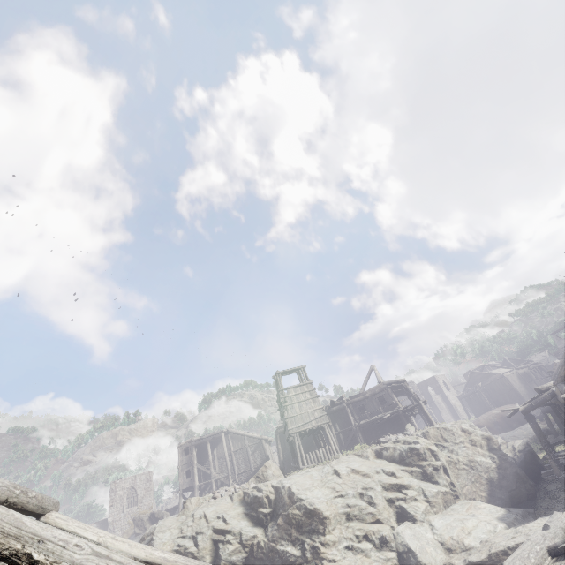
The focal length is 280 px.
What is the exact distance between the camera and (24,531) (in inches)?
141

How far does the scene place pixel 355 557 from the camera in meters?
12.8

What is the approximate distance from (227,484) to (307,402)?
76.6 feet

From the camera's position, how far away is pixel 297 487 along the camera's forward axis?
14.9 m

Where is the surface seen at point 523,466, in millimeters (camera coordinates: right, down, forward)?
(18202, 13876, 21297)

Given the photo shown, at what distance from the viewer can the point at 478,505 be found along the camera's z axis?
16.4 metres

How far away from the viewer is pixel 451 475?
58.4 feet

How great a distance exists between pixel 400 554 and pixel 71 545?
1539cm

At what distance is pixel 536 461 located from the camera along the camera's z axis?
2167cm

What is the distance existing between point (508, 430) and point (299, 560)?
39.0 metres

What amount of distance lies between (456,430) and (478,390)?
140 feet

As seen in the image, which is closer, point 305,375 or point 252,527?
point 252,527

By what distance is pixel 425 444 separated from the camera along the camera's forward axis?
18.5 metres

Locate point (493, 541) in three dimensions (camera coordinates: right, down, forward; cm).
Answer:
(853, 1045, 1140)

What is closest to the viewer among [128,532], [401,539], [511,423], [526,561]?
[526,561]

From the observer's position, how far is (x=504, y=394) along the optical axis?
52.1 metres

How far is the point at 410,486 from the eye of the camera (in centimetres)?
1581

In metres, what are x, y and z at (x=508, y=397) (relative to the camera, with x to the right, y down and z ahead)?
(41.14, 21.02, 51.53)

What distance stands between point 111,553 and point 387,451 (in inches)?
765

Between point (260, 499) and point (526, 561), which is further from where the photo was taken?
point (260, 499)

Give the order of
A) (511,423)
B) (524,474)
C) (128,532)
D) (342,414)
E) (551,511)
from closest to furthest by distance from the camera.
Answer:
(551,511) < (524,474) < (342,414) < (511,423) < (128,532)

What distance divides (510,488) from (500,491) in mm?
842

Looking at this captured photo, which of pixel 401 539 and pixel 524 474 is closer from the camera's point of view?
pixel 401 539
